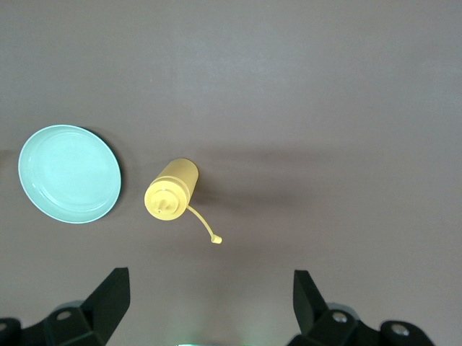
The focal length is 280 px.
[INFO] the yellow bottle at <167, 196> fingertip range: 24.8 centimeters
